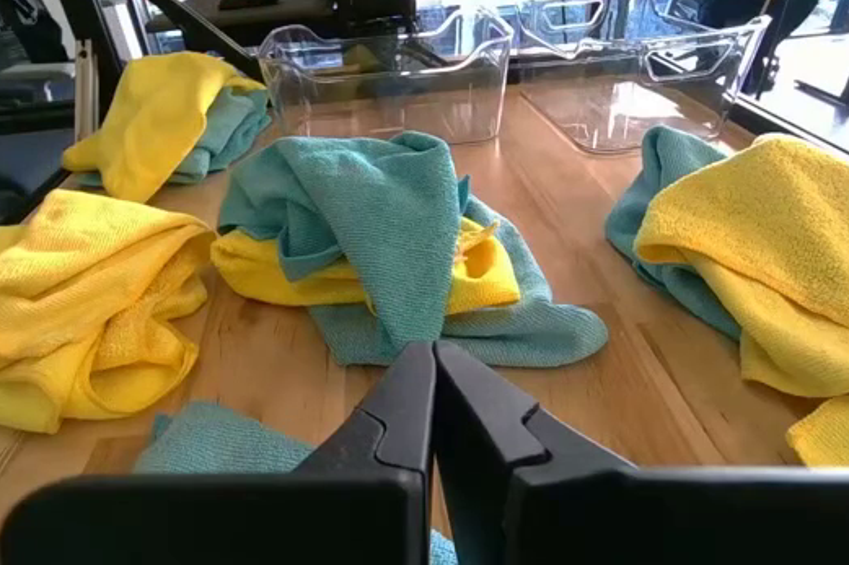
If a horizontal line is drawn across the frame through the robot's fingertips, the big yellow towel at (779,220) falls above it.
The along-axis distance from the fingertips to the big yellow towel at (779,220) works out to 192 mm.
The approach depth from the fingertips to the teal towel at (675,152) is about 286 mm.
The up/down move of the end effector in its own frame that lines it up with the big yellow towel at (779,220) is 21 mm down.
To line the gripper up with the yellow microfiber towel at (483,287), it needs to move 40 mm to the right.
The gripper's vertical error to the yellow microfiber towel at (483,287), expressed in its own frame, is 51 mm down.
